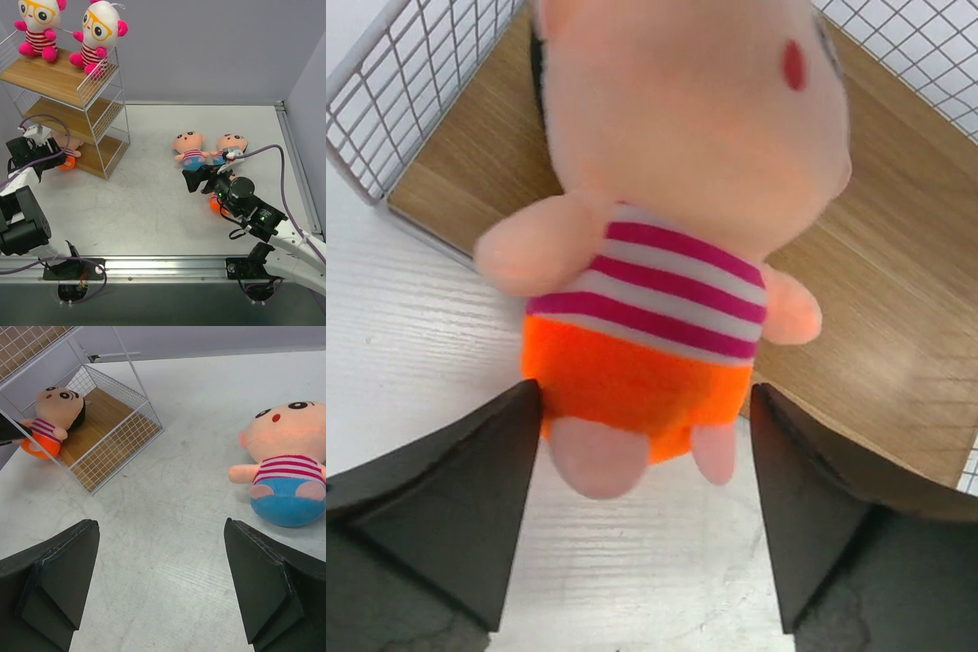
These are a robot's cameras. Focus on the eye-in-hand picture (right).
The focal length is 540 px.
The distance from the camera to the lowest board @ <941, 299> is 0.266 m.
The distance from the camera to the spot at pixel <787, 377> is 0.240 m.
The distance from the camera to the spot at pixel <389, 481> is 0.080 m.
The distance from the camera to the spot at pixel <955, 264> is 0.270 m.
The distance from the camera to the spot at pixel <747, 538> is 0.244 m.
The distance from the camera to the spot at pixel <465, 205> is 0.207 m.
